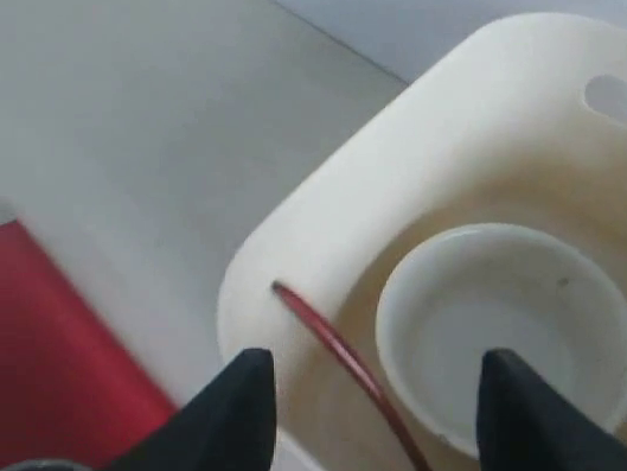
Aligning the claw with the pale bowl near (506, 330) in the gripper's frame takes 7.8 centimetres to the right and 10.1 centimetres down.
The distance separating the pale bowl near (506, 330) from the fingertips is 23.4 centimetres.
